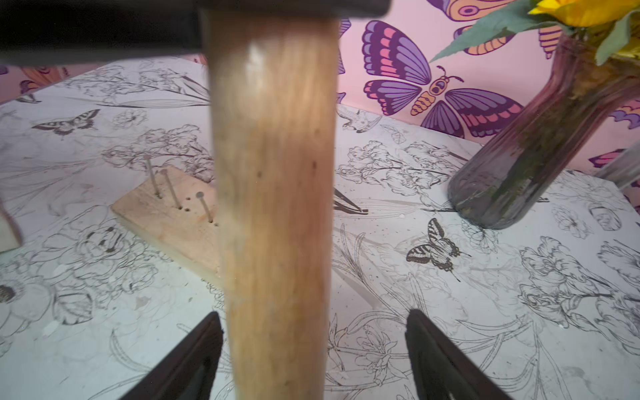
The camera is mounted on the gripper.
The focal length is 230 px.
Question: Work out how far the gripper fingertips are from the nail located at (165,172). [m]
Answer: 0.280 m

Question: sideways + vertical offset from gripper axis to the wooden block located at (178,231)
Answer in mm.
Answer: left by 144 mm; down by 48 mm

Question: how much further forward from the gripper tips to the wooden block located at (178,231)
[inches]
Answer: 5.2 in

